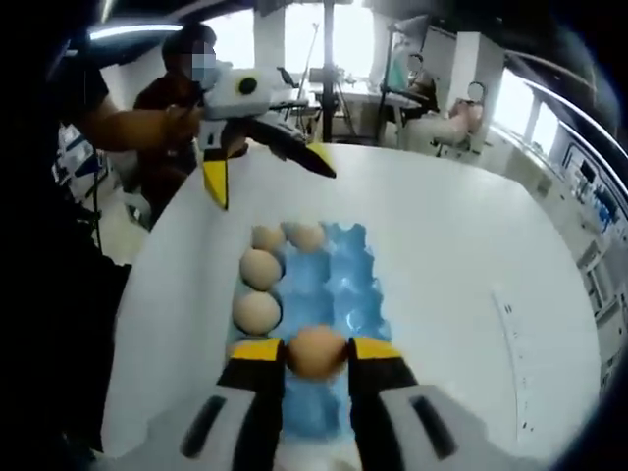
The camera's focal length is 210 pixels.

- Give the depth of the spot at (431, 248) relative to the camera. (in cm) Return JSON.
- {"result_cm": 27.7}
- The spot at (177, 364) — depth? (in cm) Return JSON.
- {"result_cm": 15.4}
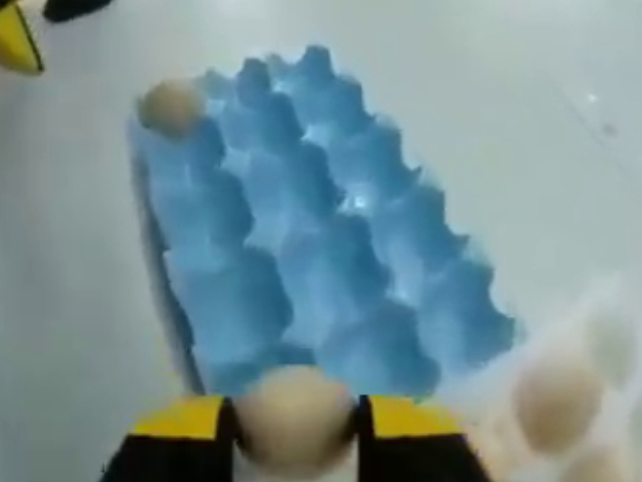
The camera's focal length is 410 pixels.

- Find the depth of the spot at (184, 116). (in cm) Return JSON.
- {"result_cm": 22.3}
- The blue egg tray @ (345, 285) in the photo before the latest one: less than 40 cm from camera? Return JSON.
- {"result": true}
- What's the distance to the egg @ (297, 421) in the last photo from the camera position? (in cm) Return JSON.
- {"result_cm": 9.8}
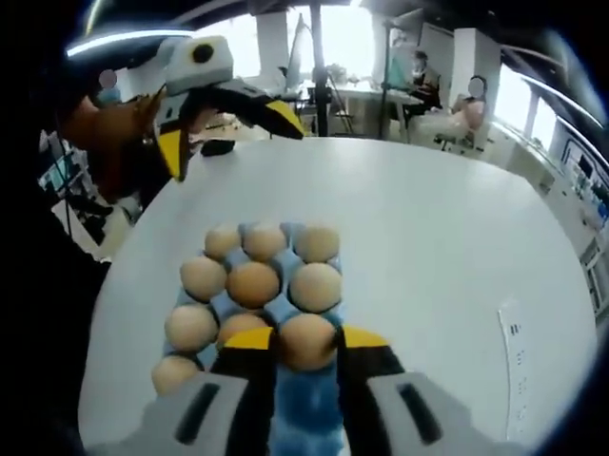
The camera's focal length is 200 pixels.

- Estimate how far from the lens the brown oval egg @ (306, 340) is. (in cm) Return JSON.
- {"result_cm": 10.2}
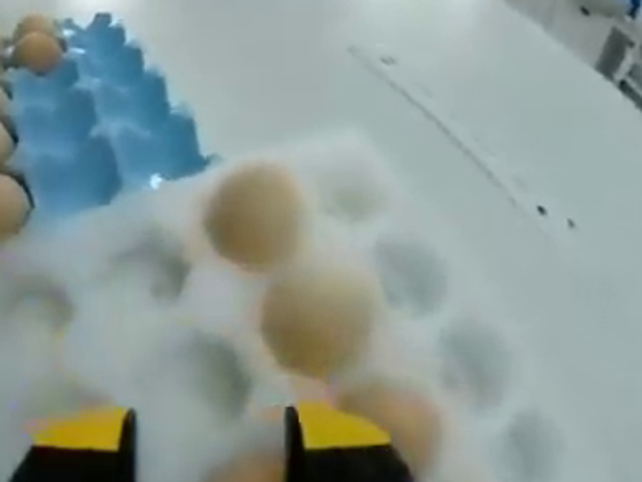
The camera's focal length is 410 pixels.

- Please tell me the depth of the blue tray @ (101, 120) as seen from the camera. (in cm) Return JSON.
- {"result_cm": 19.2}
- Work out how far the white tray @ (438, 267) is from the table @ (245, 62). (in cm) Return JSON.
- {"result_cm": 23.5}
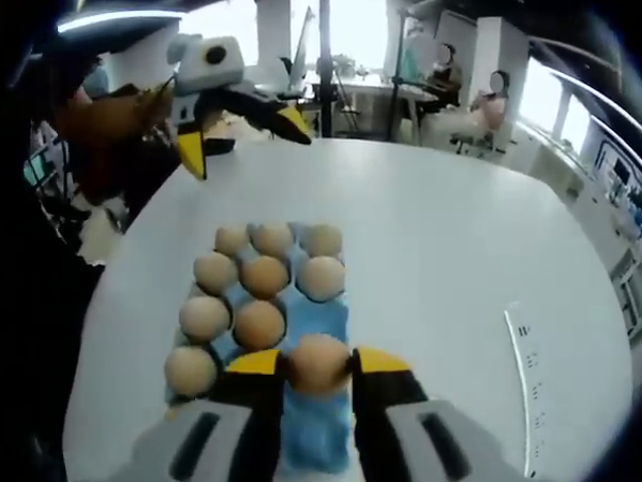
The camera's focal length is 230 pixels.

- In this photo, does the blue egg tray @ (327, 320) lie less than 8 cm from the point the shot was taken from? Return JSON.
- {"result": false}
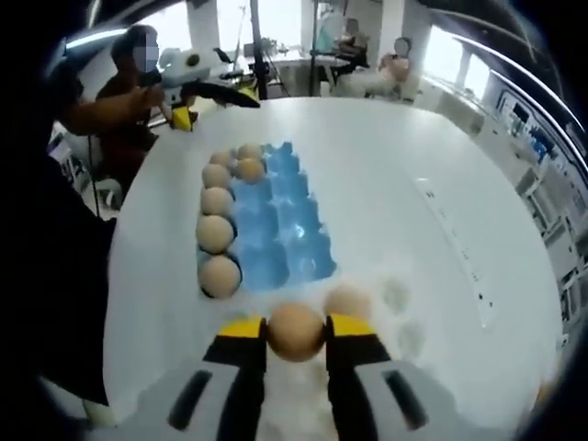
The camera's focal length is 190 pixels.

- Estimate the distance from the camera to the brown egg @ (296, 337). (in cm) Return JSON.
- {"result_cm": 9.1}
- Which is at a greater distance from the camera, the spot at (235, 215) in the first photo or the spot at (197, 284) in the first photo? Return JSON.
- {"result": "spot at (235, 215) in the first photo"}
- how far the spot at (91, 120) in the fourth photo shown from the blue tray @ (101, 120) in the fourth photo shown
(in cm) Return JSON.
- {"result_cm": 0.9}
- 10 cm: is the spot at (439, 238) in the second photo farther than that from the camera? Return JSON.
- {"result": true}
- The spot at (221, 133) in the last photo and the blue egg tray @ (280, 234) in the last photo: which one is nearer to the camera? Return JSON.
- {"result": "blue egg tray @ (280, 234) in the last photo"}
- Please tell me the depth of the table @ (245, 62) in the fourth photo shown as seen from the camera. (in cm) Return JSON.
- {"result_cm": 31.5}
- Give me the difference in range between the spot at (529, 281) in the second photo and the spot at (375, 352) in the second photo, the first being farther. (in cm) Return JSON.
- {"result_cm": 4.5}
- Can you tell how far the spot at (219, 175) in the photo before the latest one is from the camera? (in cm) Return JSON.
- {"result_cm": 39.6}
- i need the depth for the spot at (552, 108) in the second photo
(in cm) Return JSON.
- {"result_cm": 30.2}
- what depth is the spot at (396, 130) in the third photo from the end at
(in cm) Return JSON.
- {"result_cm": 30.1}
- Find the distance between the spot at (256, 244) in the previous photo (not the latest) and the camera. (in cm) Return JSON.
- {"result_cm": 21.7}
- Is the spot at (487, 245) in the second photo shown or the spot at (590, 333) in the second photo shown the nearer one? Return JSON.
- {"result": "spot at (590, 333) in the second photo shown"}
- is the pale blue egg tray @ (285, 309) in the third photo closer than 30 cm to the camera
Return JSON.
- {"result": true}
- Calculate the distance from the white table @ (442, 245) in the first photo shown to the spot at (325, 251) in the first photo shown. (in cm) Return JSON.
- {"result_cm": 19.6}
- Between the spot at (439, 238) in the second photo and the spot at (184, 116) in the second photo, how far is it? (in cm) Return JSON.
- {"result_cm": 16.1}
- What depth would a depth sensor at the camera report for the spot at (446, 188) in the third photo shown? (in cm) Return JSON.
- {"result_cm": 31.4}
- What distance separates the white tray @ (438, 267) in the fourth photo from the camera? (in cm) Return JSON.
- {"result_cm": 19.0}
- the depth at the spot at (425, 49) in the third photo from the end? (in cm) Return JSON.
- {"result_cm": 41.9}
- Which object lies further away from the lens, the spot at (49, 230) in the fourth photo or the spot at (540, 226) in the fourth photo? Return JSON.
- {"result": "spot at (540, 226) in the fourth photo"}
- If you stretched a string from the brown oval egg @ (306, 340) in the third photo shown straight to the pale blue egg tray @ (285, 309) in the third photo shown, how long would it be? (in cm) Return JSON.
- {"result_cm": 4.2}
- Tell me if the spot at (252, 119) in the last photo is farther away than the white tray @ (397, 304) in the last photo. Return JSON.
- {"result": true}
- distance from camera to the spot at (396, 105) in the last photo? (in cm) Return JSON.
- {"result_cm": 58.0}
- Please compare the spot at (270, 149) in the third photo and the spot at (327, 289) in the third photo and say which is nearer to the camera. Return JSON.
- {"result": "spot at (327, 289) in the third photo"}
